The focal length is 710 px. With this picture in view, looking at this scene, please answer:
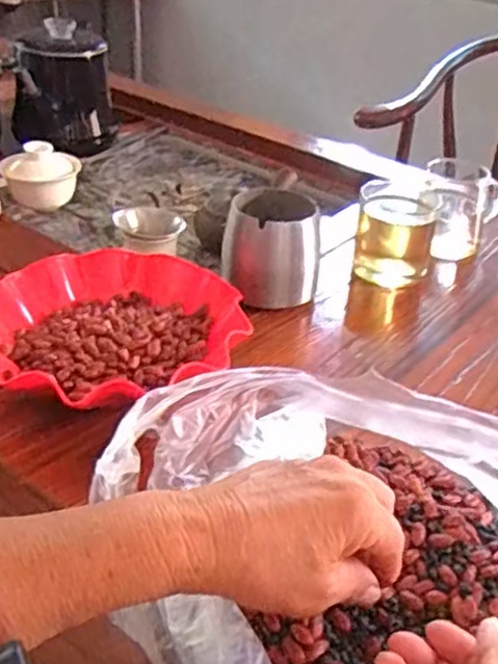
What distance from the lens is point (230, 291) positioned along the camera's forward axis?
1.902ft

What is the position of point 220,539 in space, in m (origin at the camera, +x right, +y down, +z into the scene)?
(-0.011, 0.085, 0.292)

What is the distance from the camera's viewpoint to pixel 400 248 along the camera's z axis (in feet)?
2.20

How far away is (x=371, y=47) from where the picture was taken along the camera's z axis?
6.828 feet

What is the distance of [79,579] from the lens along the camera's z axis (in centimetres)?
27.8

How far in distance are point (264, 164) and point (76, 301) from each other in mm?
505

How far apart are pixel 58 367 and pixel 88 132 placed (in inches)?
22.30

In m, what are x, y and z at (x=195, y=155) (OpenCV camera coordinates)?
(-0.076, -0.260, 1.052)

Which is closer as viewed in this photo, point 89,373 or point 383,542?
point 383,542

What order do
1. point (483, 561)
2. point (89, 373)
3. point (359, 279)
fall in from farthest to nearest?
point (359, 279), point (89, 373), point (483, 561)

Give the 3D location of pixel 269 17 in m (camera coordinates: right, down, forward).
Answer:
(0.066, -0.953, 2.149)

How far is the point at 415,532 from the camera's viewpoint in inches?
15.98

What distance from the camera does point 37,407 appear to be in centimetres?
51.6

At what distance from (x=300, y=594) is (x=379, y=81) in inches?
80.22

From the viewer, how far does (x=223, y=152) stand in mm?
1048

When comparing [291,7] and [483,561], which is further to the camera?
[291,7]

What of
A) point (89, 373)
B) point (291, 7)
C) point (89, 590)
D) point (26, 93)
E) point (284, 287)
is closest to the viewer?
point (89, 590)

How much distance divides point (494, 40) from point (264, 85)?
83.5 cm

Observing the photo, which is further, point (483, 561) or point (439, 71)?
point (439, 71)

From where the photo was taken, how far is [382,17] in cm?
203.4

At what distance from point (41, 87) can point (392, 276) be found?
1.780ft

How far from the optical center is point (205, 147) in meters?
1.06

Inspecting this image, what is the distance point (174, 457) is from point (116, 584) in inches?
4.66
